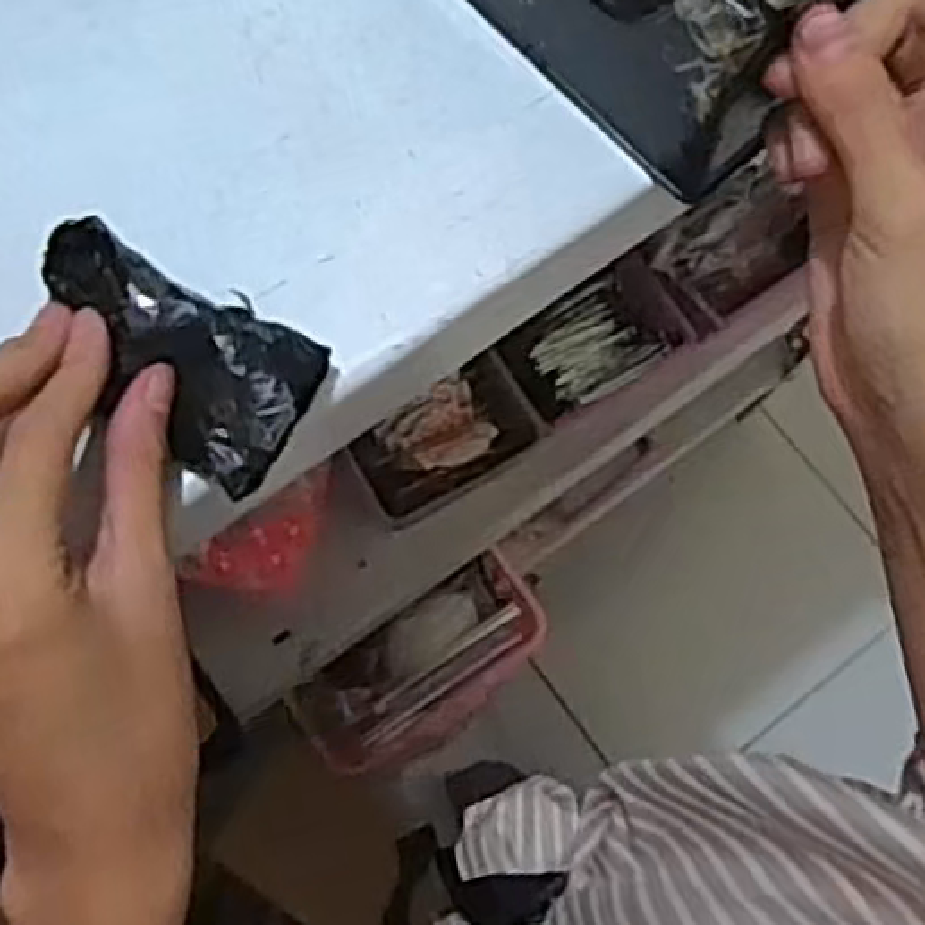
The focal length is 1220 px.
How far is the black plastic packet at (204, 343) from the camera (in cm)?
30.0
